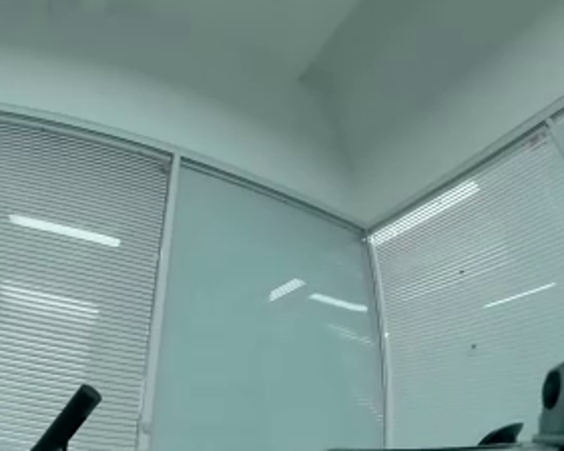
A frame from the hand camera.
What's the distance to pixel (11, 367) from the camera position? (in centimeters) around 55.8 cm
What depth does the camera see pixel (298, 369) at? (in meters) around 1.205 m
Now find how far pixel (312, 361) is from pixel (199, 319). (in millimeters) around 554 mm
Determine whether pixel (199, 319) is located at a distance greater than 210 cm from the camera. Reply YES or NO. NO
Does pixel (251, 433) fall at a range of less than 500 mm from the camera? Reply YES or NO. NO
